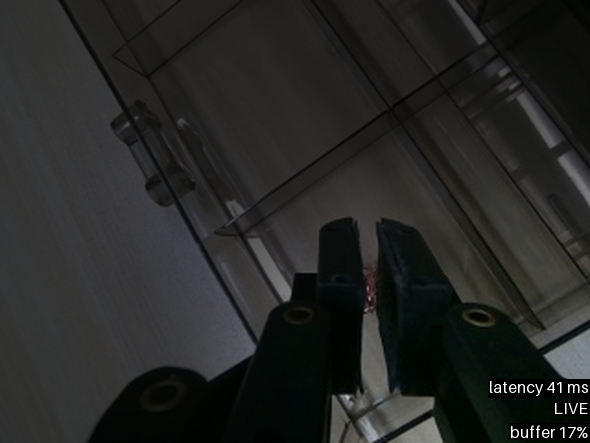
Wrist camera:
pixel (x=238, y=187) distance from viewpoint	14.3cm.
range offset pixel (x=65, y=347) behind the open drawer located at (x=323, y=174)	2.0cm.
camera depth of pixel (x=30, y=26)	17.2cm.
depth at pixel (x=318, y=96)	13.8cm.
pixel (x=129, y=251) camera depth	15.2cm.
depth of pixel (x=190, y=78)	15.1cm.
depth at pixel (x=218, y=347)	14.1cm.
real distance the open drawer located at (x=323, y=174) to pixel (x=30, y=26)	13.9cm.
